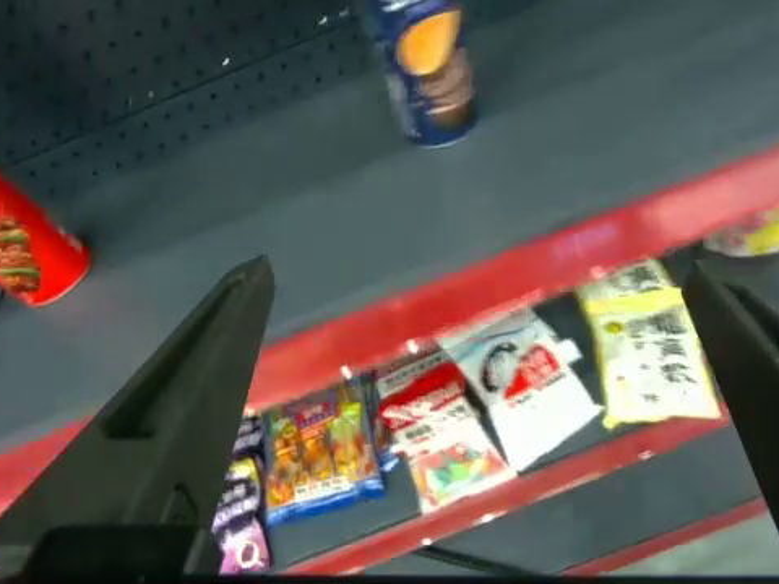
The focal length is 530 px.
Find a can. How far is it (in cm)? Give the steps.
Location: (416, 33)
Edge pixels: (385, 76), (468, 63)
Size in the image = sqrt((468 - 385)^2 + (76 - 63)^2) = 84 px
Real size: about 6.2 cm
Depth = focal length * real size / size in the image = 530 * 6.2 / 84 = 39.1 cm
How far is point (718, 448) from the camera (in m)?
1.009
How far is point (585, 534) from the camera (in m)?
0.988
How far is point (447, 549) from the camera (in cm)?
102.5
